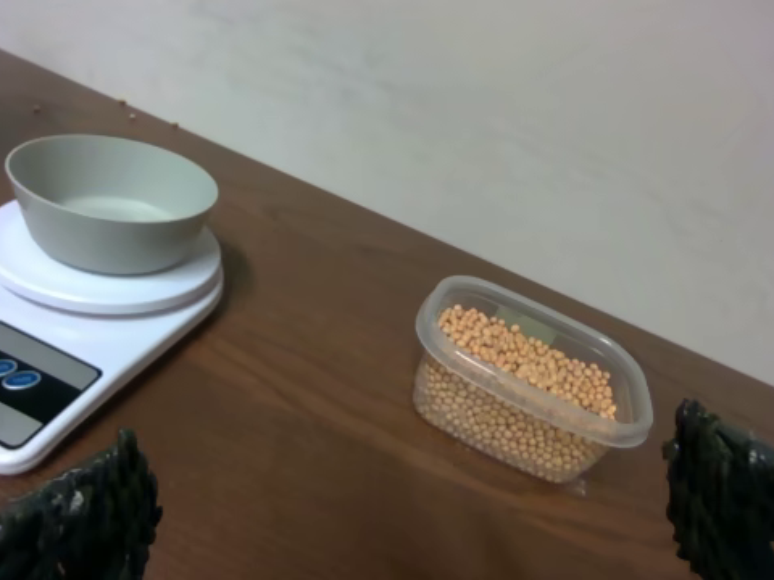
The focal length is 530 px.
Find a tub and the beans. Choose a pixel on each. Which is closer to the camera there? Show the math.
Tub: at (532, 427), depth ≈ 32.4 cm
Beans: at (532, 363), depth ≈ 36.6 cm
Comparison: 32.4 < 36.6
Closer: tub
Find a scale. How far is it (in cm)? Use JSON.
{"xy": [39, 401], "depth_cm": 25.3}
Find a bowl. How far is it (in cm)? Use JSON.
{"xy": [112, 197], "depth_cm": 37.5}
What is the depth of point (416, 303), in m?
0.49
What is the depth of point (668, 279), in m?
0.59
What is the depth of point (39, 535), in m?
0.07
